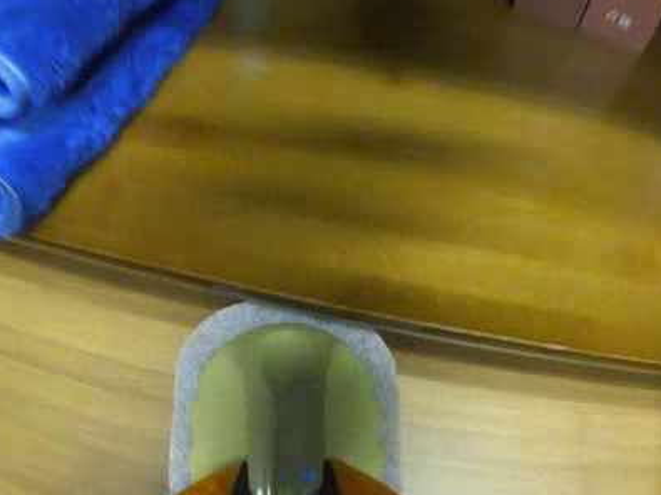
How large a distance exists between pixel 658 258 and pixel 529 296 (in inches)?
2.42

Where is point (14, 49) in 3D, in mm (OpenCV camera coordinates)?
(-100, -74, 144)

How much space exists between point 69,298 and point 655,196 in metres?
0.274

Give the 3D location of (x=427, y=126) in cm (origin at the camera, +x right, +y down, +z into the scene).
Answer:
(3.9, -5.5, 21.1)

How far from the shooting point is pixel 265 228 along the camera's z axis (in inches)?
7.27

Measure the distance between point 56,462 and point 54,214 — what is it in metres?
0.135

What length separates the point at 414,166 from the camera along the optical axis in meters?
0.200

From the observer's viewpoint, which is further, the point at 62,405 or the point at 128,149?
the point at 62,405

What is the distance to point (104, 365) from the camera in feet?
0.773

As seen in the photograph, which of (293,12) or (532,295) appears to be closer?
(532,295)

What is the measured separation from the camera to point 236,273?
0.577 feet

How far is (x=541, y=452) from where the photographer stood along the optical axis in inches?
8.73

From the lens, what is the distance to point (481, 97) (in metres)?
0.221

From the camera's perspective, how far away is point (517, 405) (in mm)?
232

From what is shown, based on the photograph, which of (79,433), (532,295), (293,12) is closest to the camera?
(532,295)

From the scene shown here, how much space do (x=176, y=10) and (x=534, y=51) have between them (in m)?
0.169

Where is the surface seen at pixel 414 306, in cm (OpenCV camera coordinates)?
(2.7, 2.2, 17.2)

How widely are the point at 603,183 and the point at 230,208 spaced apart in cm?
14.6

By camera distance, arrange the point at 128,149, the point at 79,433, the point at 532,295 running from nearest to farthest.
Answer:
the point at 532,295 < the point at 128,149 < the point at 79,433

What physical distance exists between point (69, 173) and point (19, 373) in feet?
0.427

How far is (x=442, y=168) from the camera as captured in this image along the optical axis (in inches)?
7.89

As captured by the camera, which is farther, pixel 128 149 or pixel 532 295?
pixel 128 149

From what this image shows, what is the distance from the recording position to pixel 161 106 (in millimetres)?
212
